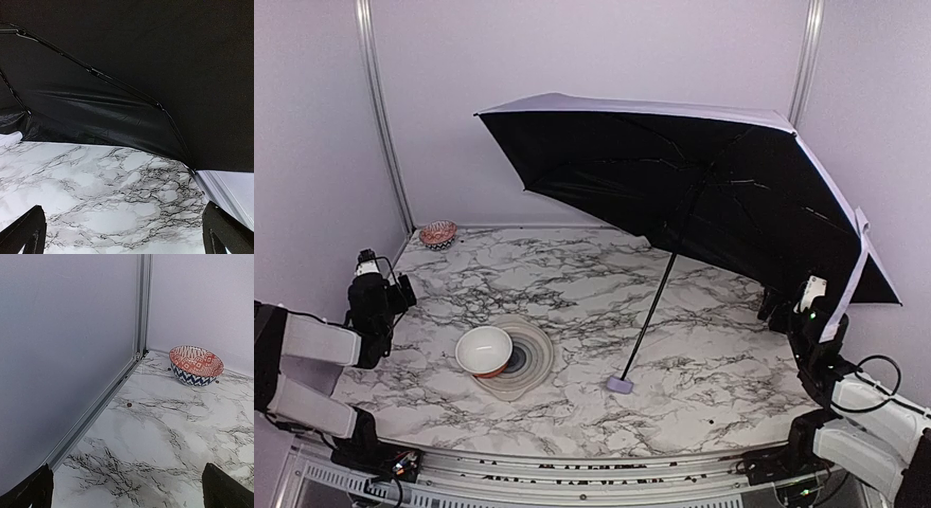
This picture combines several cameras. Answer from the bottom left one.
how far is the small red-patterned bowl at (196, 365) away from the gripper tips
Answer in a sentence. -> The small red-patterned bowl at (196, 365) is located 342 mm from the end effector's fingertips.
